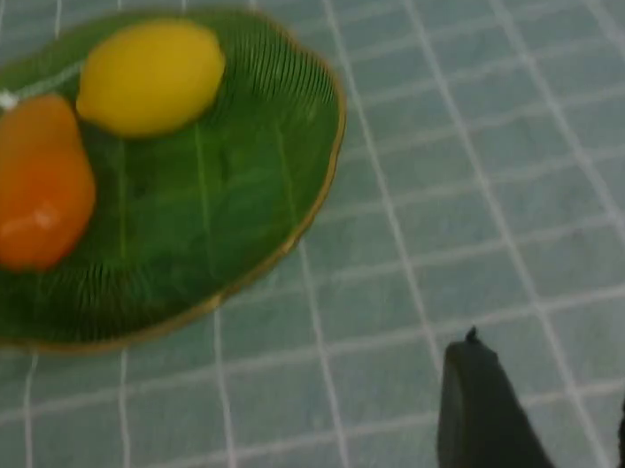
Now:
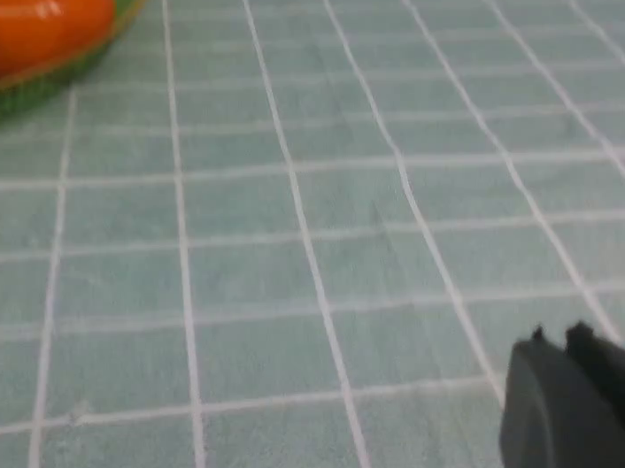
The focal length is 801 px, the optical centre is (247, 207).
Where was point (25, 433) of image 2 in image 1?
out of view
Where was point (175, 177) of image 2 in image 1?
[426, 332]
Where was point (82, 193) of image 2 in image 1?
[342, 362]
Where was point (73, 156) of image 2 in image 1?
[322, 317]
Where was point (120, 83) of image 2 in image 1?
[340, 208]
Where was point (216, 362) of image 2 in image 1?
out of view
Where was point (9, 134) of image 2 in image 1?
[256, 293]
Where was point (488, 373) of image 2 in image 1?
out of view
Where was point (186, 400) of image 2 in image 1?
out of view
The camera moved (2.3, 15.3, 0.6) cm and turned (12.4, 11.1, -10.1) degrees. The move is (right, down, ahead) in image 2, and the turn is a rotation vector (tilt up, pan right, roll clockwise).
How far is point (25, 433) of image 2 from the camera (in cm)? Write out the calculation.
In image 1: out of view, so can't triangulate
Estimated depth ≈ 24.6 cm
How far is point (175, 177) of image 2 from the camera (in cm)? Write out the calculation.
In image 1: (426, 332)
Lens distortion: small
Corrected for the turn = (426, 332) rotated by (-12.4, -11.1, 10.1) degrees = (233, 531)
Disparity in y = 531 - 177 = 354 px
Pixels from centre = 531 - 207 = 324 px
Depth = (focal length * move down - pixels from centre * move ahead) / disparity = (801 * 15.3 - 324 * 0.6) / 354 = (12255.3 - 194.4) / 354 = 12060.9 / 354 = 34.1 cm
